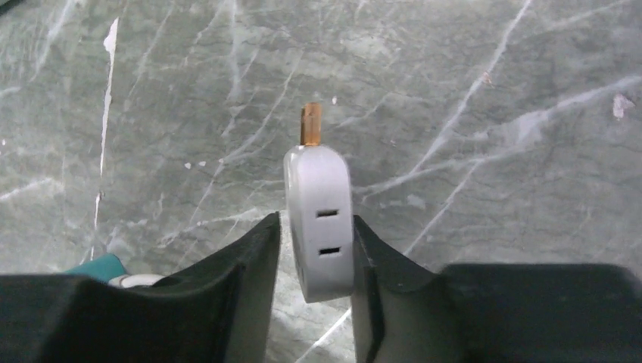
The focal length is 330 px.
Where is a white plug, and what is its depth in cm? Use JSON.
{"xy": [317, 174], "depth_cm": 10.6}
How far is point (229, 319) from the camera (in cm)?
7.9
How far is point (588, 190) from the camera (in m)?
0.132
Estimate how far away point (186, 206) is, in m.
0.200
